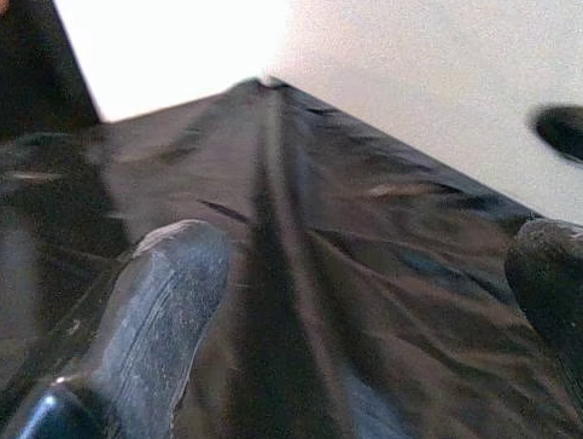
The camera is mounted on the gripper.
Prompt: What is the distance between the camera and the spot at x=536, y=319? Roughly is fine.
Response: I'd estimate 4 inches.

Prompt: What is the distance between the camera and the spot at x=581, y=259? Roughly is fine.
Response: I'd estimate 3 inches.

Prompt: What is the distance between the camera and the spot at x=144, y=319? Roughly is fine.
Response: I'd estimate 3 inches.

